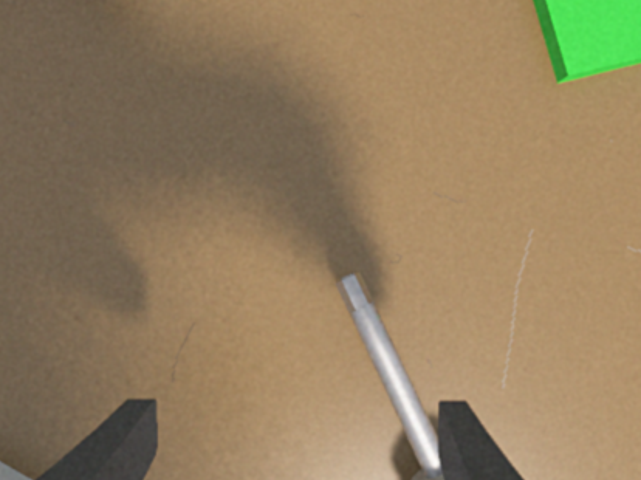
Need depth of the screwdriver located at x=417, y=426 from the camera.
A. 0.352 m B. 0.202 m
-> B. 0.202 m
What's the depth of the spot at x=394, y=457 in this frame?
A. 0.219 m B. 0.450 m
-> A. 0.219 m
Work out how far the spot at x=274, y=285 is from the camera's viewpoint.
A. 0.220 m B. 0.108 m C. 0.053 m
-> A. 0.220 m
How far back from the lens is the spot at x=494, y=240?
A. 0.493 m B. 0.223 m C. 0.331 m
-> B. 0.223 m
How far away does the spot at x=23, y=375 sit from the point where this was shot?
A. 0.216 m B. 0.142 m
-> A. 0.216 m
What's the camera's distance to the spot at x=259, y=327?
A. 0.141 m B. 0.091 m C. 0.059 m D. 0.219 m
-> D. 0.219 m
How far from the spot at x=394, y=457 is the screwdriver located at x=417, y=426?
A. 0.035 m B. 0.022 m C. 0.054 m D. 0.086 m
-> B. 0.022 m
